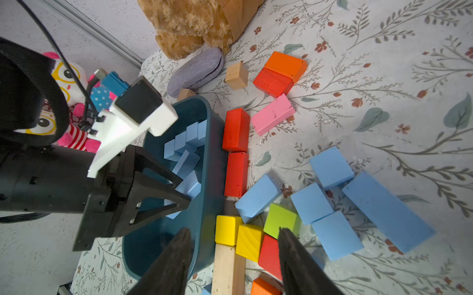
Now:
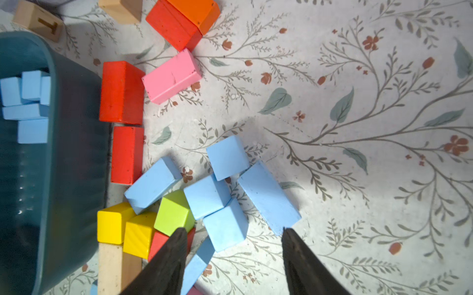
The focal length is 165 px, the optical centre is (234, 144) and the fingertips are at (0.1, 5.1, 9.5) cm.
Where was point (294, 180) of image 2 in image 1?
[412, 193]
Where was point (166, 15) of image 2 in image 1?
[268, 76]
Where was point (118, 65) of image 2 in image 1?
[236, 111]
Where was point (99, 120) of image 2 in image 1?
[222, 149]
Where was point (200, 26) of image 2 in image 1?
[293, 77]
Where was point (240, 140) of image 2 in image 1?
[340, 152]
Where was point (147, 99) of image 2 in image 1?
[251, 134]
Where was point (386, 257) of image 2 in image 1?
out of view
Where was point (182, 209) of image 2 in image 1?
[291, 213]
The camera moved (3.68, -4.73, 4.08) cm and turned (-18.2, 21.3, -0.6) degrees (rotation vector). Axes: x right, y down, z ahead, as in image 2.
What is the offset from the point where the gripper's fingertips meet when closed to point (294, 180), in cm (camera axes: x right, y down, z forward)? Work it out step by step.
Match in image 1: (412, 193)
Lens distortion: small
Corrected for the turn = (412, 193) rotated by (18.2, -21.3, 0.6) degrees = (310, 135)
Parallax in y = 135 − 180 = -45 px
Pixels from centre = 135 − 144 = -9 px
Depth = (focal length × move down − pixels from centre × move ahead) ÷ parallax = (165 × (-4.73) − (-9) × 4.08) ÷ (-45) = (-780.45 − (-36.72)) ÷ (-45) = -743.73 ÷ (-45) = 16.5 cm
Right of the camera ≈ 5.9 cm
Down from the camera ≈ 3.3 cm
Offset = (right, down, depth) − fingertips = (5.9, 3.3, 16.5) − (0.1, 5.1, 9.5) = (5.8, -1.8, 7.0) cm
Between the fingers? no
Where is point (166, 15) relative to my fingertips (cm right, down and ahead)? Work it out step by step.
Match in image 1: (268, 76)
Lens distortion: small
Corrected for the turn = (268, 76) rotated by (18.2, -21.3, 0.6) degrees = (207, 3)
Parallax in x = 207 − 166 = 41 px
Pixels from centre = 207 − 234 = -27 px
Depth = (focal length × move right − pixels from centre × move ahead) ÷ parallax = (165 × 3.68 − (-27) × 4.08) ÷ 41 = (607.2 − (-110.16)) ÷ 41 = 717.36 ÷ 41 = 17.5 cm
Right of the camera ≈ -7.2 cm
Down from the camera ≈ -12.8 cm
Offset = (right, down, depth) − fingertips = (-7.2, -12.8, 17.5) − (0.1, 5.1, 9.5) = (-7.3, -17.9, 8.0) cm
Between the fingers? no
